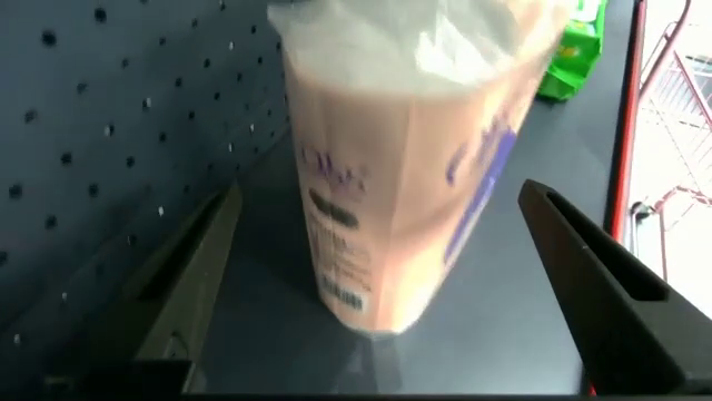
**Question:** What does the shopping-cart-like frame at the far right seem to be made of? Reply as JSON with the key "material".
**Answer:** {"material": "metal"}

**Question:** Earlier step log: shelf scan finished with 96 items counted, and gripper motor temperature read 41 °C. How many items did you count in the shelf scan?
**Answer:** 96 items

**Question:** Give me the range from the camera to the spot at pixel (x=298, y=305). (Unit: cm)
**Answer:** approx. 25.9 centimetres

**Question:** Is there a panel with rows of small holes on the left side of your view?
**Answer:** Yes, there is.

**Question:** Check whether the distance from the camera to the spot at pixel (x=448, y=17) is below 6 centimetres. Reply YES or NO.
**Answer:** NO

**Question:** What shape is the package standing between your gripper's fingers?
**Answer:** It is a tall, upright shape that narrows towards the bottom.

